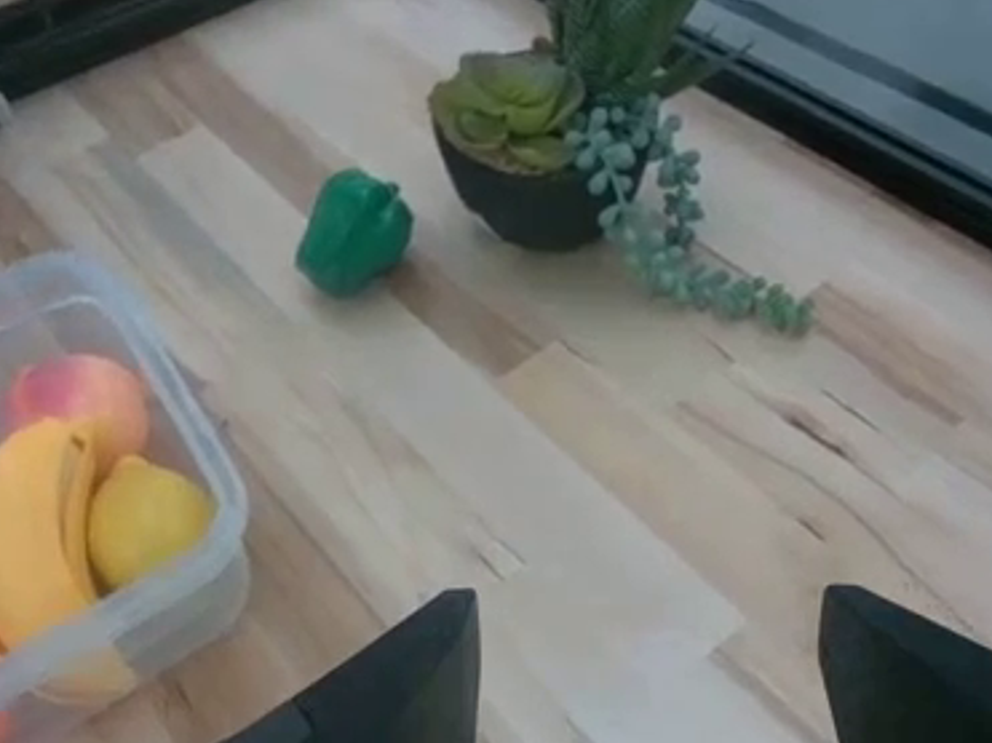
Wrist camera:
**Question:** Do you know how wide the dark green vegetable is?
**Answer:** Just about 4.4 cm.

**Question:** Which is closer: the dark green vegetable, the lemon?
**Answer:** The lemon is closer to the camera.

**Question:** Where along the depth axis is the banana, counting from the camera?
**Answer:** About 27.0 cm from the camera.

